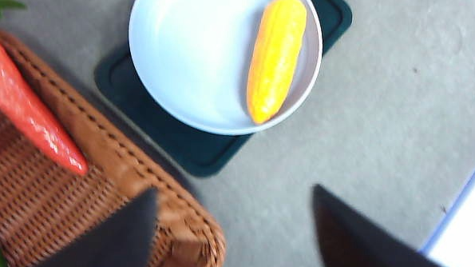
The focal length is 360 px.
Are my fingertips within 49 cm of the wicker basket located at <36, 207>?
Yes
